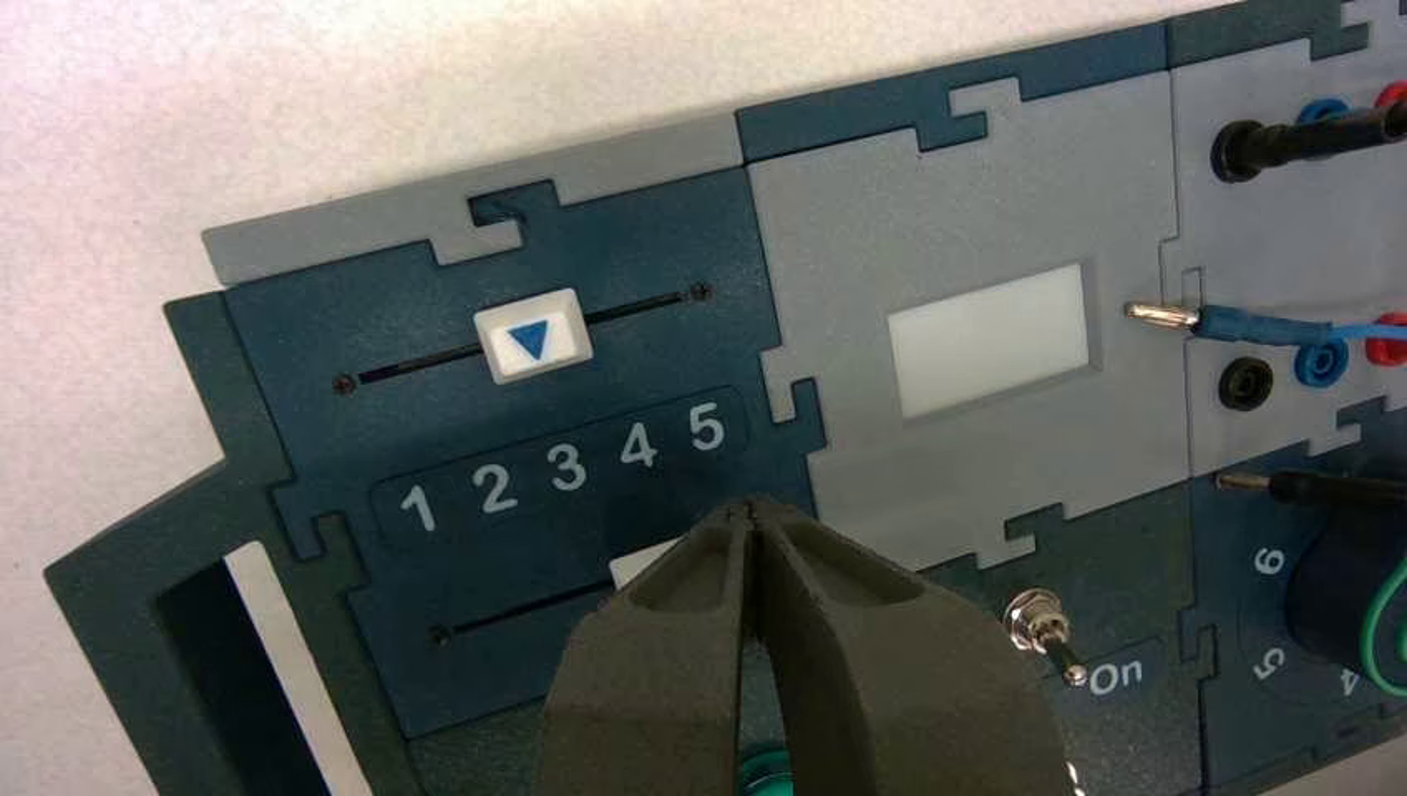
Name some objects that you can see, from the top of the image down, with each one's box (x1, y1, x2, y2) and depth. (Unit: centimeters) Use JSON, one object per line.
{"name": "grey modular task board", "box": [46, 0, 1407, 796], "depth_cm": 13.8}
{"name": "black probe", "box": [1211, 100, 1407, 182], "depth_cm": 15.8}
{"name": "black probe", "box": [1215, 471, 1407, 507], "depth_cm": 16.2}

